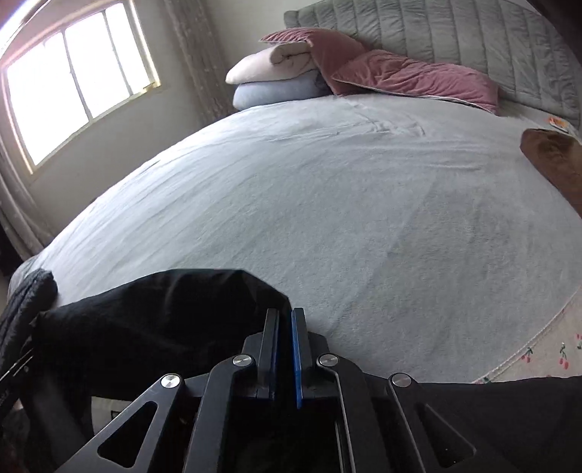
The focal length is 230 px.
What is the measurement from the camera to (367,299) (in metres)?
0.142

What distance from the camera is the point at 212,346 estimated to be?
11.9cm

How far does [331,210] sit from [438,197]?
116mm

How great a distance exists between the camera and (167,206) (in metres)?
0.357

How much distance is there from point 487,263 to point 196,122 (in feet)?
7.111

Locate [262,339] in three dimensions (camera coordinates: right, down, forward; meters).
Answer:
(-0.012, 0.043, 0.091)

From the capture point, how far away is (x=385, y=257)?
0.165 m

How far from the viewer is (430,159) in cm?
27.3

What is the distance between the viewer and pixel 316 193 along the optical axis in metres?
0.259

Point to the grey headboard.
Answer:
[476,38]

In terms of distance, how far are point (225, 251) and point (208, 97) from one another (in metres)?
1.974

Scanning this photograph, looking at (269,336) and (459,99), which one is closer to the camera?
(269,336)

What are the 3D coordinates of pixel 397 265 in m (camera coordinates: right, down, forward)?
(0.077, 0.020, 0.157)

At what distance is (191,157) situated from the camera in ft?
1.884

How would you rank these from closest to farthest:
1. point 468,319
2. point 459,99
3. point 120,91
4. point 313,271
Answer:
point 468,319 < point 313,271 < point 459,99 < point 120,91

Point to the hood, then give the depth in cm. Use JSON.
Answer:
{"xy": [164, 311], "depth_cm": 12.7}

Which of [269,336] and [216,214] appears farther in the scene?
[216,214]

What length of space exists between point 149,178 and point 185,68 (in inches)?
67.07

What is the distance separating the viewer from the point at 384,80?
2.371 ft

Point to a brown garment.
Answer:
[556, 159]
